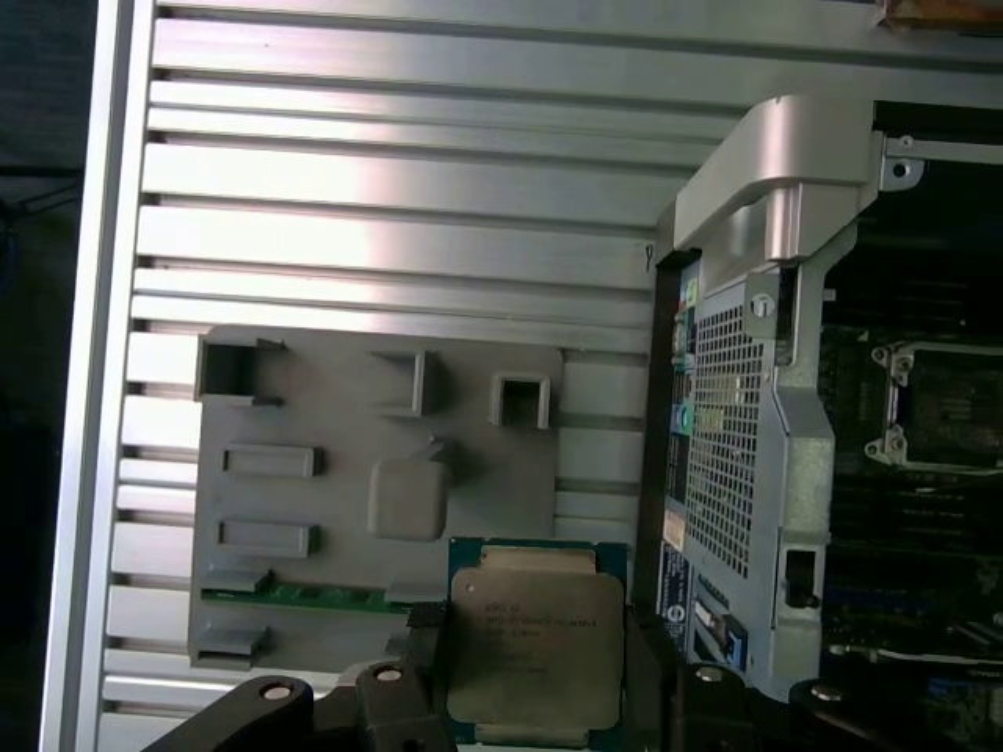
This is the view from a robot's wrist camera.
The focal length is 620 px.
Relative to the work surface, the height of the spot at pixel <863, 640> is 8.1 cm.
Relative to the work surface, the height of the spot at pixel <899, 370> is 2.4 cm.
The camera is 38.5 cm above the work surface.
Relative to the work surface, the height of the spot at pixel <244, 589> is 3.1 cm.
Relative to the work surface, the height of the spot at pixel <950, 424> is 2.4 cm.
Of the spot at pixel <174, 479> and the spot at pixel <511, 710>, the spot at pixel <511, 710> is higher.
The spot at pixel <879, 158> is 17.0 cm above the work surface.
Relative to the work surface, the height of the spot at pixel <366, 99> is 0.0 cm.
